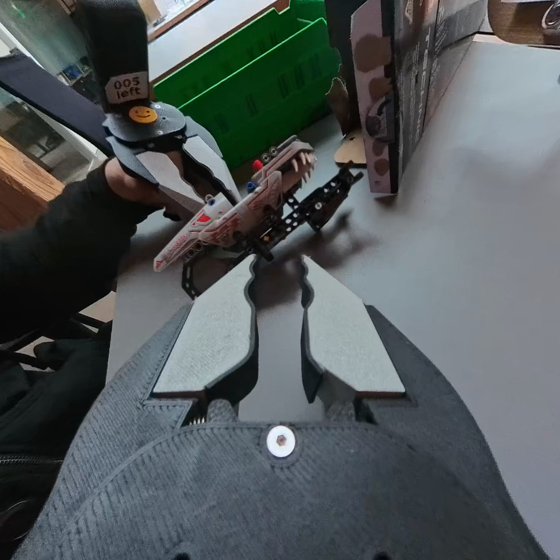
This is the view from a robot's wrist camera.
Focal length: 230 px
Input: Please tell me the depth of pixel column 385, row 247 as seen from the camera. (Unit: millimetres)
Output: 204 millimetres.
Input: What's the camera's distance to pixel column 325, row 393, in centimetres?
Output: 7.1 centimetres.
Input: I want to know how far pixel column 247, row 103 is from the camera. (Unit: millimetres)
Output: 305 millimetres.
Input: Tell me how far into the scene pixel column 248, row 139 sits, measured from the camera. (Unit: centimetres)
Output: 34.1 centimetres.
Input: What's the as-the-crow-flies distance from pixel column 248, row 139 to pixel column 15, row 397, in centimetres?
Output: 43.1 centimetres.
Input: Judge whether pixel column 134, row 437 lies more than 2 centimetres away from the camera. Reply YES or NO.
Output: YES.
